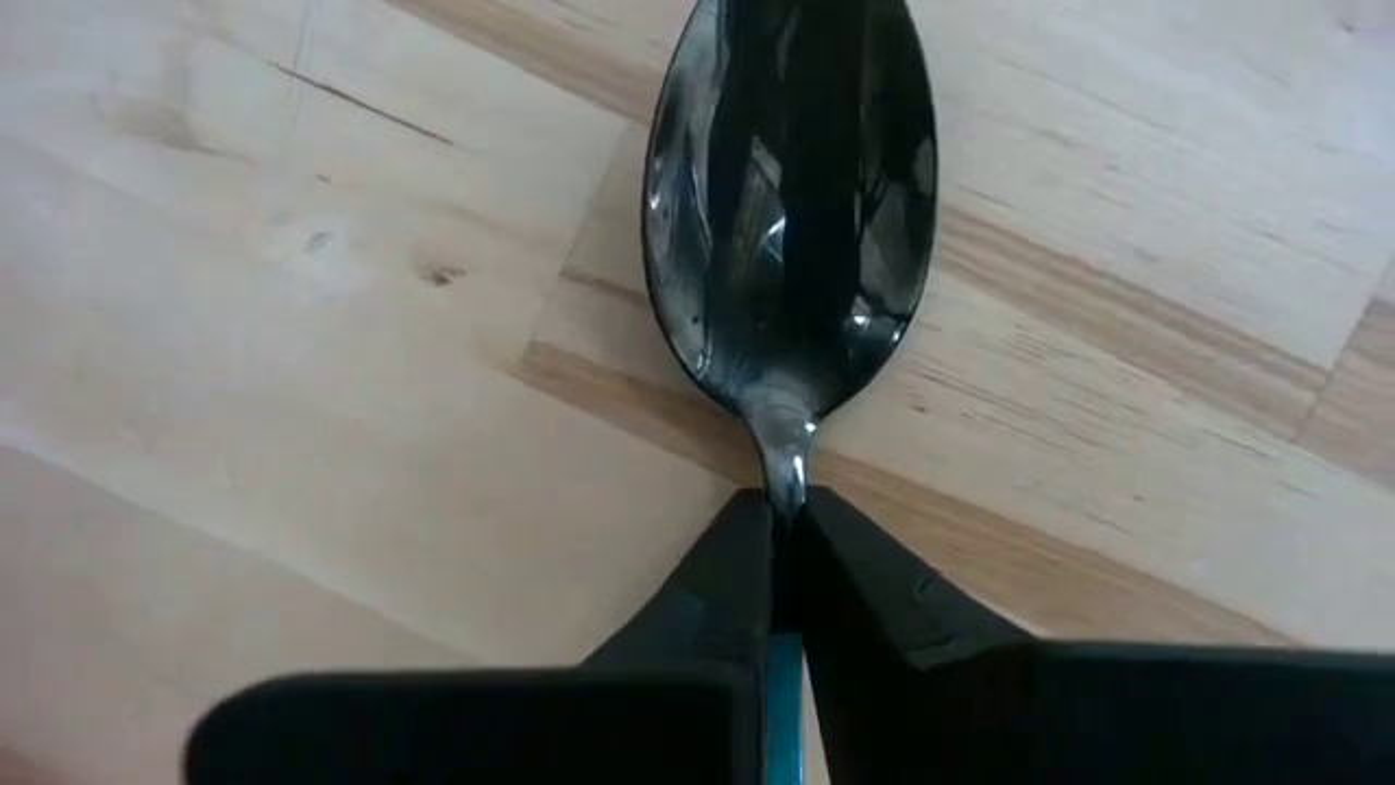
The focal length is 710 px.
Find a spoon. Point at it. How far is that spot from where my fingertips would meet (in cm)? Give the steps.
Where the fingertips would meet: at (778, 515), depth ≈ 10.9 cm
Spoon: at (792, 162), depth ≈ 9.0 cm
Ahead = object depth − fingertip depth = 9.0 − 10.9 = -1.9 cm
Right of the fingertips ≈ 0.0 cm
Down from the fingertips ≈ -4.8 cm
Straight-line distance = √(ahead² + right² + down²) = √((-1.9)² + 0.0² + (-4.8)²) = 5.2 cm
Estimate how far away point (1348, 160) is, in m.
0.10
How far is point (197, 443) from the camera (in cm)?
10.7
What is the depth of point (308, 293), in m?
0.10
